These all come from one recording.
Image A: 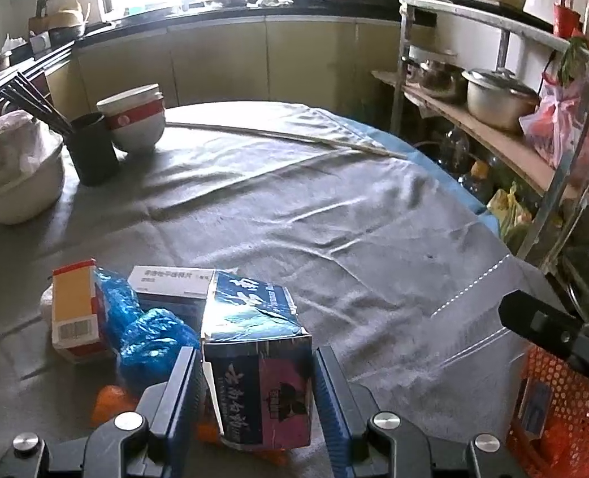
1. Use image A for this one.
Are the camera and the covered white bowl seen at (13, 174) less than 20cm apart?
No
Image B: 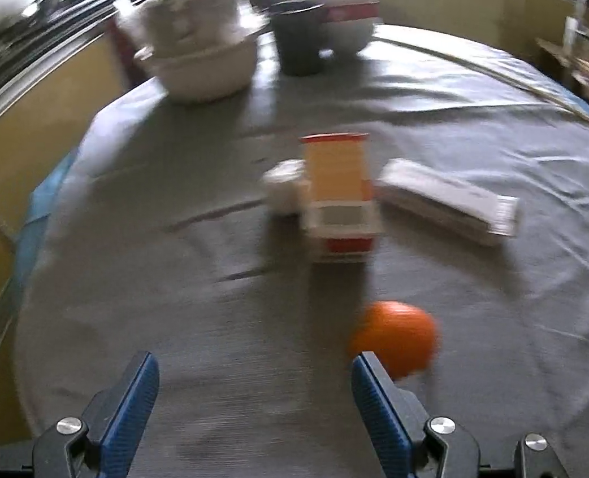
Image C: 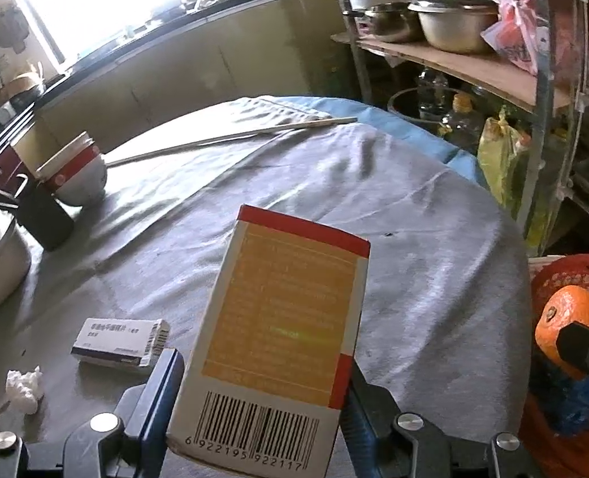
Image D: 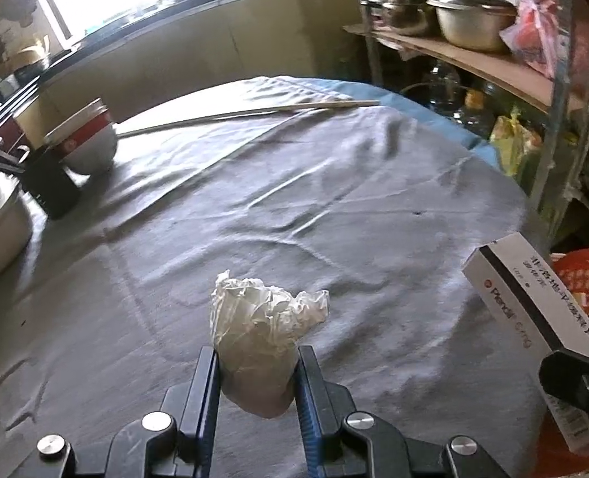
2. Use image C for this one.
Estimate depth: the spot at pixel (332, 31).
139.4cm
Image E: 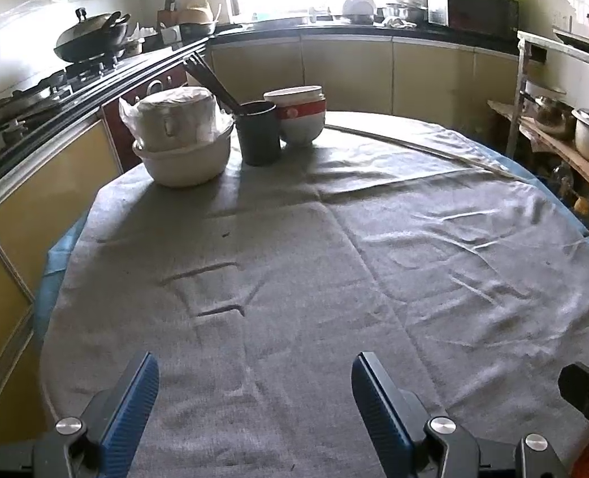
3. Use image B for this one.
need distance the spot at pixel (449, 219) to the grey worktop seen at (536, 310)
10.0cm
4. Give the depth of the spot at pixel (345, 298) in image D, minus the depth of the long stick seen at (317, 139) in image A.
-32.7cm
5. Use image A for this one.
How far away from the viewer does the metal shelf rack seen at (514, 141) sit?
72.6cm
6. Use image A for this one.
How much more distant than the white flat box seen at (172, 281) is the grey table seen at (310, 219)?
10.1cm
